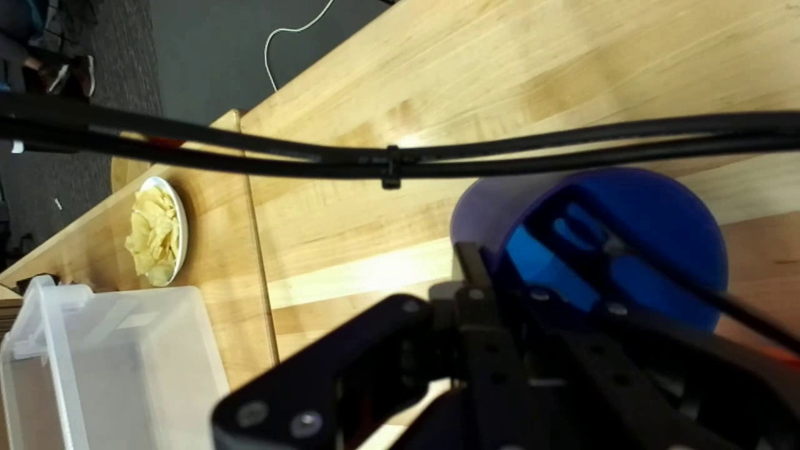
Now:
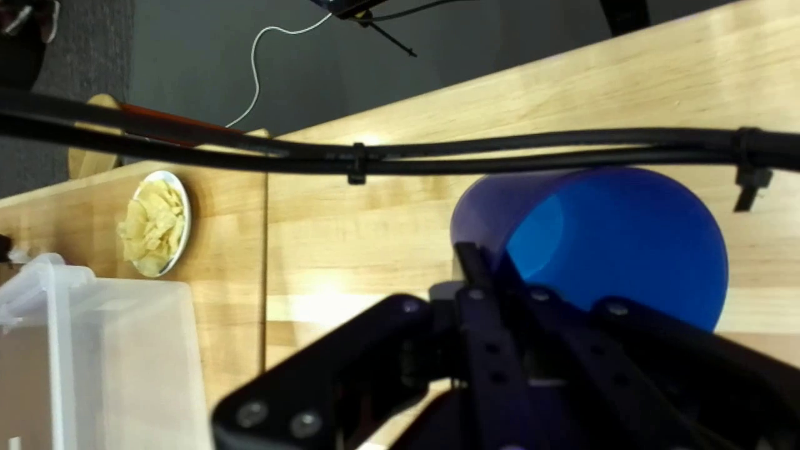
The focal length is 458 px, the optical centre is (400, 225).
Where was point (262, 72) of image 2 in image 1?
[277, 73]
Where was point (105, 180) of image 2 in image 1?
[116, 201]
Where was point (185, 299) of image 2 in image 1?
[198, 303]
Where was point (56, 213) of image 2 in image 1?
[86, 243]
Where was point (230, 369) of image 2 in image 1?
[250, 366]
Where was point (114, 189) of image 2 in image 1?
[125, 207]
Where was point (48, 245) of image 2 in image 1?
[86, 276]
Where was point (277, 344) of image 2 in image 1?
[285, 333]
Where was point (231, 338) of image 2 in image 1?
[244, 335]
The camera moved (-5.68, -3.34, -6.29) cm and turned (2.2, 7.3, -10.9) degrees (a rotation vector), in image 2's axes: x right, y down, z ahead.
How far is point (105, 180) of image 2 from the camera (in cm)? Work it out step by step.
Match in image 1: (116, 201)
Lens distortion: small
Corrected for the turn = (116, 201) rotated by (-2.2, -7.3, 10.9) degrees = (39, 153)
Parallax in x = 39 - 105 = -66 px
Pixels from centre = 39 - 400 = -361 px
Depth = (focal length · move right - pixels from centre · move ahead) / parallax = (458 · (-5.68) - (-361) · (-6.29)) / (-66) = (-2601.44 - 2270.69) / (-66) = -4872.13 / (-66) = 73.8 cm
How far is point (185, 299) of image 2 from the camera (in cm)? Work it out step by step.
Match in image 1: (198, 303)
Lens distortion: small
Corrected for the turn = (198, 303) rotated by (-2.2, -7.3, 10.9) degrees = (108, 279)
Parallax in x = 108 - 185 = -77 px
Pixels from centre = 108 - 400 = -292 px
Depth = (focal length · move right - pixels from centre · move ahead) / parallax = (458 · (-5.68) - (-292) · (-6.29)) / (-77) = (-2601.44 - 1836.68) / (-77) = -4438.12 / (-77) = 57.6 cm
